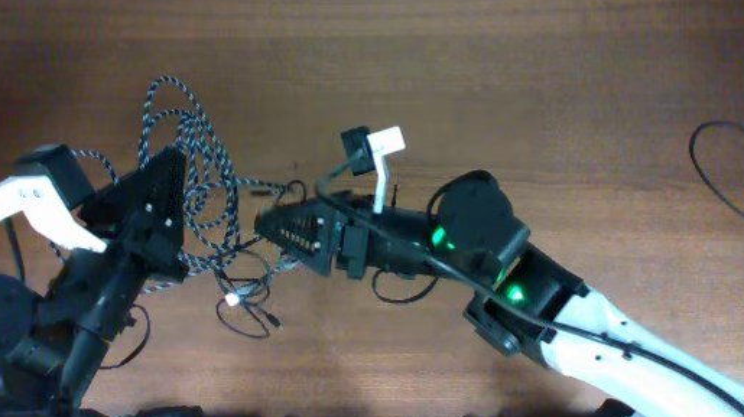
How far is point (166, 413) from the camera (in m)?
0.71
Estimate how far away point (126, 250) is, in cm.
46.5
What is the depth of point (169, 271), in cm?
47.6
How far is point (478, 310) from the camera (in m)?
0.55
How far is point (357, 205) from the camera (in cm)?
54.8
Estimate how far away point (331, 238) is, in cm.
54.8
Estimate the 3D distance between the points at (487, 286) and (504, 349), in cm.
5.9
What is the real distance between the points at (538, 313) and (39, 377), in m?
0.36
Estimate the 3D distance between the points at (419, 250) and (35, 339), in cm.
30.3
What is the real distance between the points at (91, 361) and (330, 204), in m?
0.21
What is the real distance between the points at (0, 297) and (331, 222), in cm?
25.2
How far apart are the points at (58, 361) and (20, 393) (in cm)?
3.6
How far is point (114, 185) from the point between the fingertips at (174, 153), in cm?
5.6
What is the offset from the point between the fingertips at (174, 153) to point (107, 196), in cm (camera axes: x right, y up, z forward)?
-3.9, -3.4, -4.3
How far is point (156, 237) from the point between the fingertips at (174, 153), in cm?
7.8
